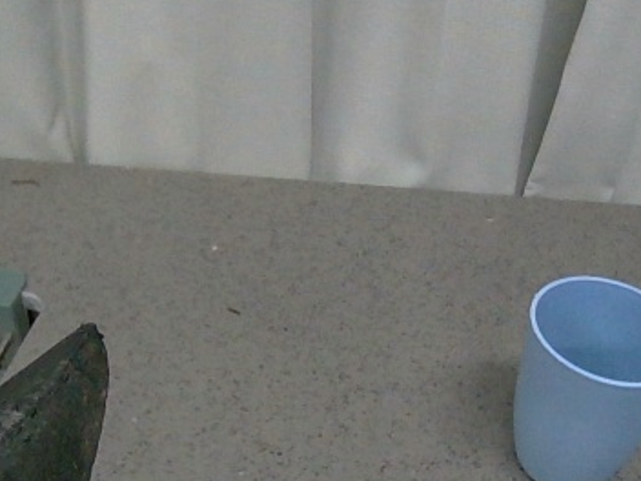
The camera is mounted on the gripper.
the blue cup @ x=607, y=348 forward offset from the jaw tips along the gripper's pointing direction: 24.3 cm.
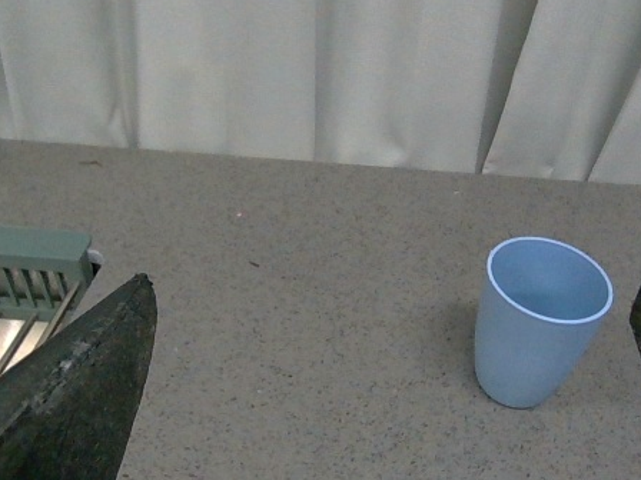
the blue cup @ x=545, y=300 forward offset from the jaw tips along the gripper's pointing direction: 24.3 cm.
